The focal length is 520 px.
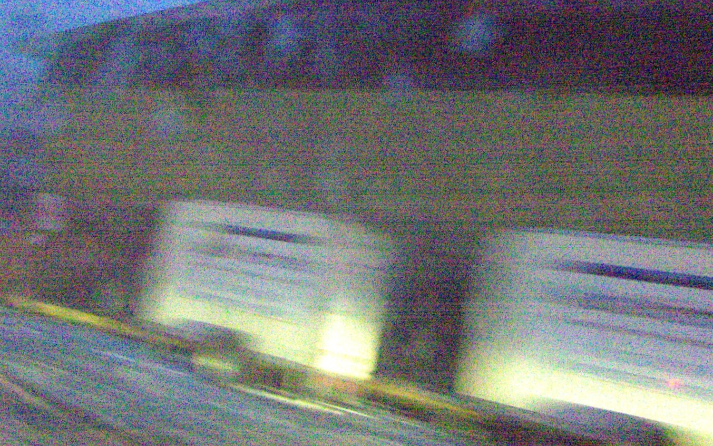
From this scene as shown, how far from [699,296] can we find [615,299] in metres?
0.65

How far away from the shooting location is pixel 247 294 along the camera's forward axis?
667 cm

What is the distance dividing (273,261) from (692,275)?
4.40 meters

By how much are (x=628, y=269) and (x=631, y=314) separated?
41 centimetres

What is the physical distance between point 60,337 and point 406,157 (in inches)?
257

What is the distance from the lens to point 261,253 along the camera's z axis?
22.1 ft

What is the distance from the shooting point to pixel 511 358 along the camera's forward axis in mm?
5451

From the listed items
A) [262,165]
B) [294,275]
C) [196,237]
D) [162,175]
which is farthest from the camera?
[162,175]

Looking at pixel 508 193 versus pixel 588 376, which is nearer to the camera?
pixel 588 376

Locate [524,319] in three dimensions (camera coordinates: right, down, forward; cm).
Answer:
(171, 96, 549)

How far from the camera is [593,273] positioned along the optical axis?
209 inches

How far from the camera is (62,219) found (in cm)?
1106

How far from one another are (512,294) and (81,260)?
9.14m

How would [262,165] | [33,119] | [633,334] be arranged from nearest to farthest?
1. [633,334]
2. [262,165]
3. [33,119]

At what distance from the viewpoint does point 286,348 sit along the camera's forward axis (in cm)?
628

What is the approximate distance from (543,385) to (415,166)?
3928mm

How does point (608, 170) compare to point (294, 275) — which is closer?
point (294, 275)

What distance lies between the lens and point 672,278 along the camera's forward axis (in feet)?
16.6

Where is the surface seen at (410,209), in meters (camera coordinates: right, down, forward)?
(0.80, -0.20, 8.14)

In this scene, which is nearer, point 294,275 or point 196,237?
point 294,275

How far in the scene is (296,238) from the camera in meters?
6.53

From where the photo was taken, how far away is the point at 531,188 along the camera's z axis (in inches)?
299

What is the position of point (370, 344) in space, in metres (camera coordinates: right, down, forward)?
(0.18, 1.55, 6.84)
